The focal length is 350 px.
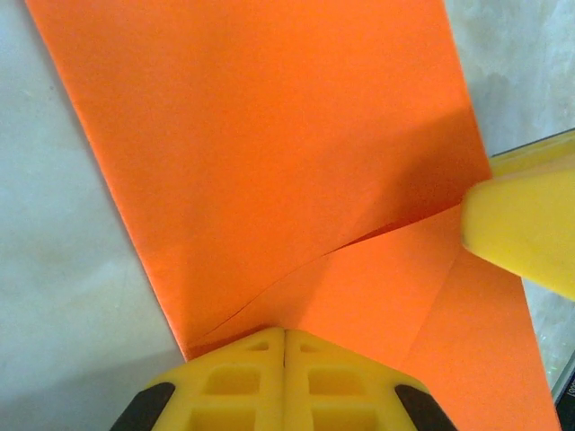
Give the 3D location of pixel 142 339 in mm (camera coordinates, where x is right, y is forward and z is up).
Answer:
(-29, 73, -25)

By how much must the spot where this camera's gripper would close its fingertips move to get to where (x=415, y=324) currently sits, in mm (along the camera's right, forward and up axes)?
(42, 18, 0)

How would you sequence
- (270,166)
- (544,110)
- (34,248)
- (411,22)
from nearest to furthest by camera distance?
(34,248) < (270,166) < (411,22) < (544,110)

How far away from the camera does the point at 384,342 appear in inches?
4.34

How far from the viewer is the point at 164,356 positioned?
0.076m

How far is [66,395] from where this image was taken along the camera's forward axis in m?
0.065

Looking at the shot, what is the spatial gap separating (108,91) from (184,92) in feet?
0.046

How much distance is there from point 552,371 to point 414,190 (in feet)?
0.833

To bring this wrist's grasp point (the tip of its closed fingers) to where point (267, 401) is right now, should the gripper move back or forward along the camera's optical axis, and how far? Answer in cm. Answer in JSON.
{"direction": "back", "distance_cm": 3.4}

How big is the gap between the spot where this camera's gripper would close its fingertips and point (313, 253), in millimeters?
26

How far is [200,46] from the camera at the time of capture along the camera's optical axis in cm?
7.0

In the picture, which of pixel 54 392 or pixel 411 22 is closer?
pixel 54 392

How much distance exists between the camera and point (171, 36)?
66mm

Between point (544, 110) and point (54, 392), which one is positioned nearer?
point (54, 392)

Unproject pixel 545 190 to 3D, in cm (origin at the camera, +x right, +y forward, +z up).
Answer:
(5.1, 6.8, 0.5)

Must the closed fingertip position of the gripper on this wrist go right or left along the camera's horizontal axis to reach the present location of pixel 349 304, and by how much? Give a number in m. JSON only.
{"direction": "right", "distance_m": 0.019}

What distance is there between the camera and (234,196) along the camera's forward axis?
7.9 cm

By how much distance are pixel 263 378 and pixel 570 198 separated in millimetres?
67

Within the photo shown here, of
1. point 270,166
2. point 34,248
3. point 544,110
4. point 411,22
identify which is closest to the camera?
point 34,248

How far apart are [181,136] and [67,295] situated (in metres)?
0.036

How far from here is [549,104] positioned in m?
0.190

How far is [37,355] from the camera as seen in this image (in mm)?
62

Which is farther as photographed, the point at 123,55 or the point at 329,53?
the point at 329,53

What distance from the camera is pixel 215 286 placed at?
8.0cm

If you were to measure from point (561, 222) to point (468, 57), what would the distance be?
0.094m

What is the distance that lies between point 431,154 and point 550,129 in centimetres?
13.8

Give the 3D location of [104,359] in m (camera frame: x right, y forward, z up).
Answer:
(-0.035, 0.069, -0.028)
